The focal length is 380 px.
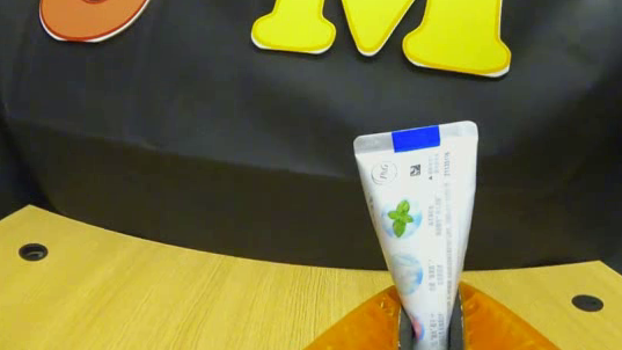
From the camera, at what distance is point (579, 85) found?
0.398 metres

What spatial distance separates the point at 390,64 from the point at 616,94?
35.4 cm

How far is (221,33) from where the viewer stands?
1.400 ft

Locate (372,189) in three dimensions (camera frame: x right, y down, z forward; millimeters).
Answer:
(18, 5, 109)

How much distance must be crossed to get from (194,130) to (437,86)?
1.051 feet

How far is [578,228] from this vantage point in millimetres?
504

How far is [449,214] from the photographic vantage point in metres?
0.102

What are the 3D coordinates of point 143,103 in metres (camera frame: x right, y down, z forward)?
(-0.237, -0.098, 0.465)

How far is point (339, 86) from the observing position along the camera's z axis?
0.436 m

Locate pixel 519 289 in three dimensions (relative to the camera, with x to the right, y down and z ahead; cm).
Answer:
(30.2, 21.1, 48.0)

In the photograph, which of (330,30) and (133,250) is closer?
(330,30)

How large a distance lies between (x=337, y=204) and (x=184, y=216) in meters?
0.230

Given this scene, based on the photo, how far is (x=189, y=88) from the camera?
0.454m

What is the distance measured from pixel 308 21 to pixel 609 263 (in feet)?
2.393

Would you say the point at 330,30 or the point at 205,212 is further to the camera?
the point at 205,212

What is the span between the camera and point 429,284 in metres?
0.110

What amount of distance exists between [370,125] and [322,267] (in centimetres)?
26.0

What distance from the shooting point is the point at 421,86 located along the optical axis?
16.66 inches

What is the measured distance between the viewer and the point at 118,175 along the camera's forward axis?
1.674 feet

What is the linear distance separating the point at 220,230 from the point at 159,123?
7.45 inches

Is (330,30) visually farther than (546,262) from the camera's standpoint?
No
